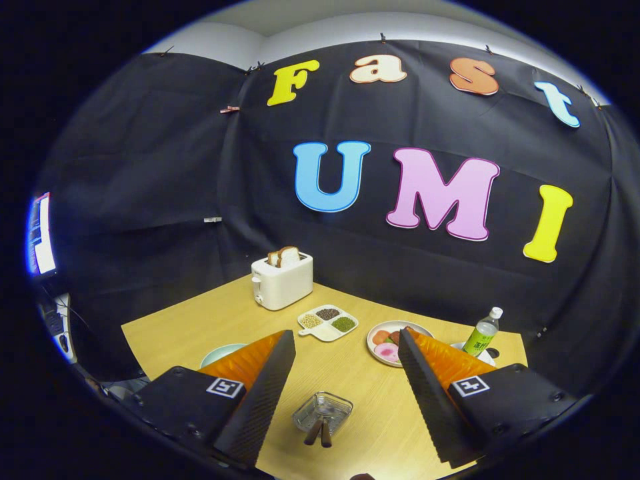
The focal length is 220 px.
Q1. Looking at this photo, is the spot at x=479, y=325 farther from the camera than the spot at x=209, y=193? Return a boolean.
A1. False

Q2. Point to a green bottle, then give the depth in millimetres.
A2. x=483, y=331, 345 mm

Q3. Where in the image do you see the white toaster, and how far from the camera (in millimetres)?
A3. x=281, y=280, 691 mm

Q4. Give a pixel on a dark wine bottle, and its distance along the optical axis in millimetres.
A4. I don't see any dark wine bottle in this image.

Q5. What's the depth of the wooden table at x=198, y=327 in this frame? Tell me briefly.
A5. The camera is 571 mm from the wooden table at x=198, y=327.

